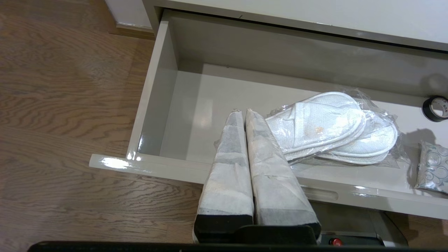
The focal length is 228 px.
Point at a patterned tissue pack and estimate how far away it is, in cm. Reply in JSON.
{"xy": [434, 168], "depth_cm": 50.6}
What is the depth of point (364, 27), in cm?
38.7
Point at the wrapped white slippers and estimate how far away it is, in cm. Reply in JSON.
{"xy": [325, 126], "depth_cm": 48.0}
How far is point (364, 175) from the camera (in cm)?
53.5
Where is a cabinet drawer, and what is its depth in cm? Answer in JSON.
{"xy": [153, 105], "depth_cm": 44.0}
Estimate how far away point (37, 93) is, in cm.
100.1
